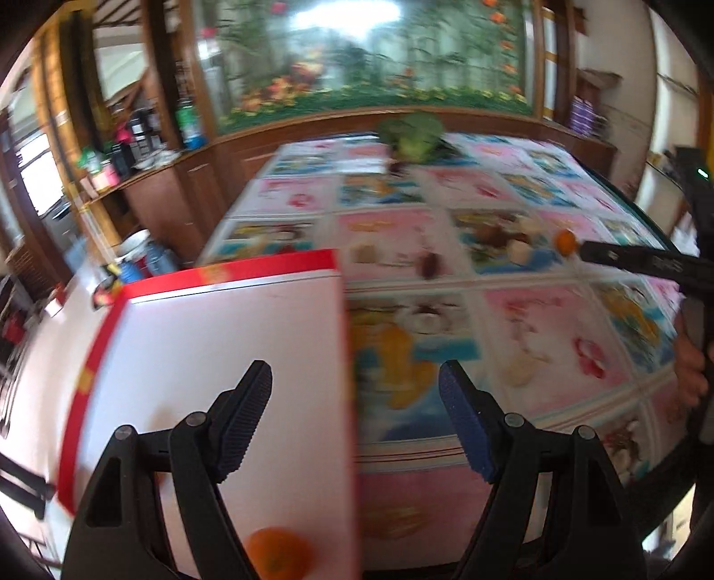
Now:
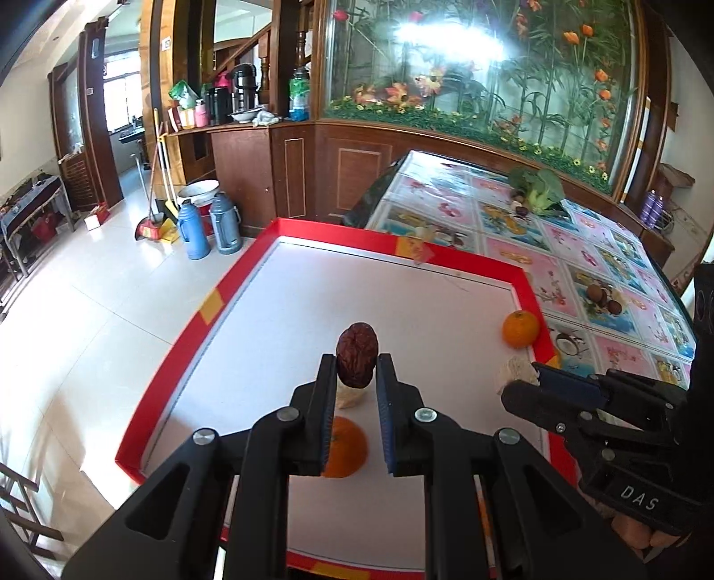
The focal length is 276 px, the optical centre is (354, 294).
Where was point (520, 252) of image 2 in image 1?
[380, 218]
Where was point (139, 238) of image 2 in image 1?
[97, 307]
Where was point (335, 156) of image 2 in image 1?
[242, 169]
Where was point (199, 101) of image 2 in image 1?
[105, 162]
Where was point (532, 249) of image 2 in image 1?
[399, 208]
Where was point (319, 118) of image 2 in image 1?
[216, 138]
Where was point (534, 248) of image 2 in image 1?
[402, 206]
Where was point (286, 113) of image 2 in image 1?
[184, 146]
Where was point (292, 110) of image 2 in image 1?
[188, 141]
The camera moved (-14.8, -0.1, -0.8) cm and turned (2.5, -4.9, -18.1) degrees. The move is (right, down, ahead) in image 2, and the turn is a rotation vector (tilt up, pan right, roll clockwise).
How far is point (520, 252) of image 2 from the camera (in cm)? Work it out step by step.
Match in image 1: (380, 218)
Lens distortion: too large to triangulate
Depth ≈ 32.8 cm
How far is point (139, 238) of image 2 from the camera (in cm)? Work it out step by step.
Match in image 1: (97, 307)
Lens distortion: too large to triangulate
Depth ≈ 156.5 cm
